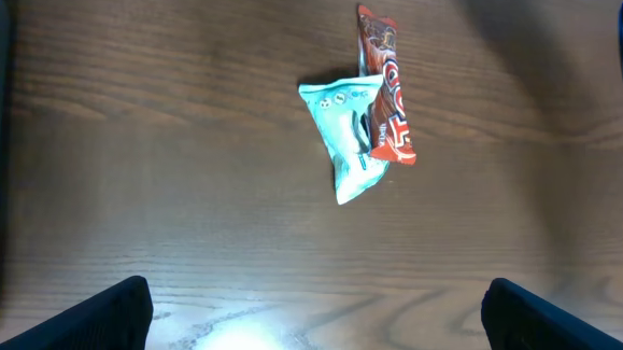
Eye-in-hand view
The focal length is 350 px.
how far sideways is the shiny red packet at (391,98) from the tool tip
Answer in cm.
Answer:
My estimate is 7.7 cm to the right.
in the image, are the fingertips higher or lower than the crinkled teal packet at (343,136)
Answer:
In the image, the fingertips appear lower than the crinkled teal packet at (343,136).
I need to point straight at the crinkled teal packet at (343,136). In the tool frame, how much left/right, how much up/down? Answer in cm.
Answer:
The in-plane displacement from the gripper axis to the crinkled teal packet at (343,136) amounts to 2.8 cm to the right and 4.5 cm down.
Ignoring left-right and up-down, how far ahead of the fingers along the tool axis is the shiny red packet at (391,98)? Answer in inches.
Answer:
11.1 in from the fingertips.
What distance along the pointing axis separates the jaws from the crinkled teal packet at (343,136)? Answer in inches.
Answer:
The crinkled teal packet at (343,136) is 9.9 in ahead.
